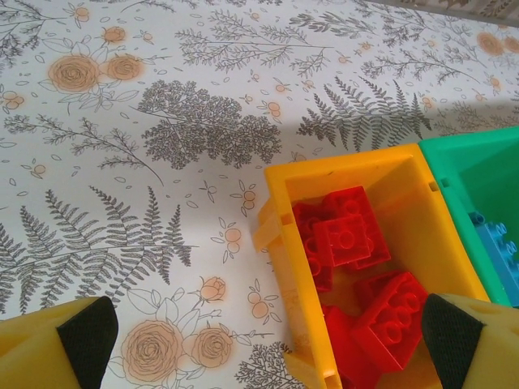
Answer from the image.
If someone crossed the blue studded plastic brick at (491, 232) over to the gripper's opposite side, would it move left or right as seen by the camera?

left

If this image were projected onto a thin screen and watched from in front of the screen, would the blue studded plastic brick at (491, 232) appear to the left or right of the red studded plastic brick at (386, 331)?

right

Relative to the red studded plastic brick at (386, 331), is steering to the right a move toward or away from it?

toward

